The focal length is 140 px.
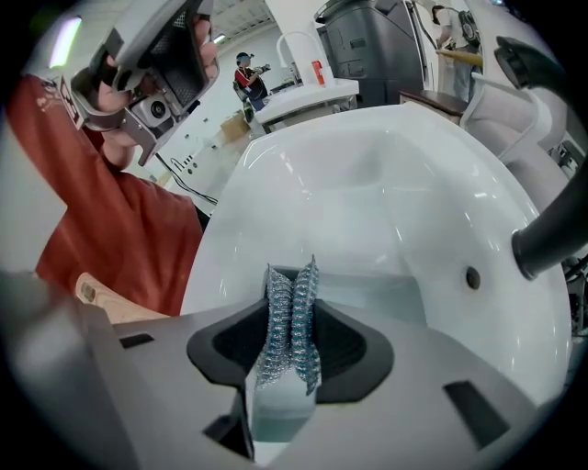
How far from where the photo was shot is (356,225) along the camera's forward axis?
21.1cm

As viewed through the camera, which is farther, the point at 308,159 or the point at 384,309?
the point at 308,159

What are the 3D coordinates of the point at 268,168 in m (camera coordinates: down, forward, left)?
(-0.117, 0.234, 0.047)

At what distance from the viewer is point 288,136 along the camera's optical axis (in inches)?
9.51

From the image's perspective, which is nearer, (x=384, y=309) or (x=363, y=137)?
(x=384, y=309)

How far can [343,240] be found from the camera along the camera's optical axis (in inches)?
8.13

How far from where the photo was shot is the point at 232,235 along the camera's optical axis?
164 millimetres

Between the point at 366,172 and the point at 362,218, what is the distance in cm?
8.7

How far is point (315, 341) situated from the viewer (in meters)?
0.08

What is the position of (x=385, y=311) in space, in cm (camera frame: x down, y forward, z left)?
(10.0, 14.5, -11.6)

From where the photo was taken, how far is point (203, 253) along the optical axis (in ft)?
0.47

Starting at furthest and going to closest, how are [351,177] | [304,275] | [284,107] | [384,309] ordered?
[284,107] → [351,177] → [384,309] → [304,275]

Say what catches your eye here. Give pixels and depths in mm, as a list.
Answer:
- scrubber (291,323): 82 mm
- pale pan (391,290): 151 mm

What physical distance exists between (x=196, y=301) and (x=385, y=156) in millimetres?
327

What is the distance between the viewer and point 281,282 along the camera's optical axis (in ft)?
0.32

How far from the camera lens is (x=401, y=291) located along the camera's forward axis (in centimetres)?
14.5

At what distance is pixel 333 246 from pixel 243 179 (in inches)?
7.08

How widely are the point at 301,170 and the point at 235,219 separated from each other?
0.499 feet
